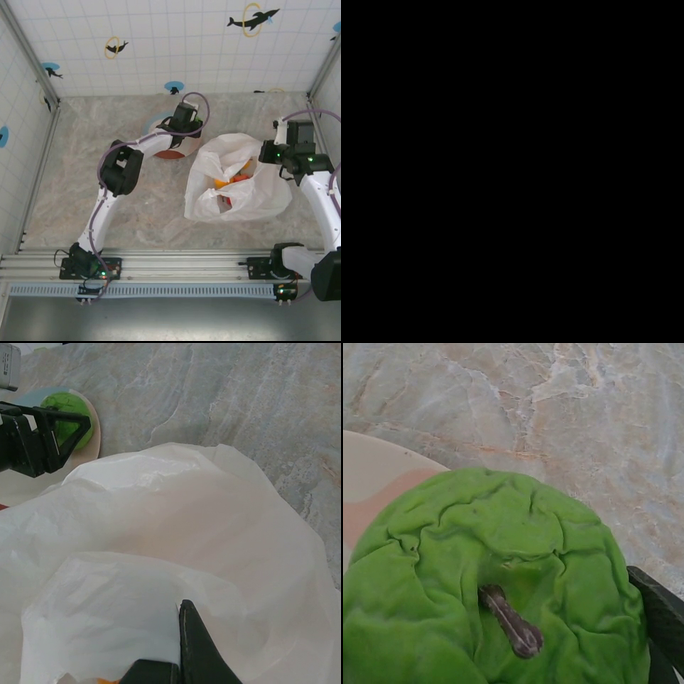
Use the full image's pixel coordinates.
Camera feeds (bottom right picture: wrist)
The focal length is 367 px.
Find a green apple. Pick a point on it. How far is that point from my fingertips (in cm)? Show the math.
Where the fingertips would meet: at (495, 587), depth: about 9.6 cm
Green apple: at (492, 581), depth: about 7.3 cm
Forward = object depth - fingertip depth = 7.3 - 9.6 = -2.3 cm
Right of the fingertips: about -0.1 cm
Down from the fingertips: about -0.9 cm
Straight-line distance = sqrt(forward^2 + right^2 + down^2) = sqrt((-2.3)^2 + (-0.1)^2 + (-0.9)^2) = 2.5 cm
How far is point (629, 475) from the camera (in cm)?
15.3
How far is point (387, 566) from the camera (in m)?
0.072
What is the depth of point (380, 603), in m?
0.068
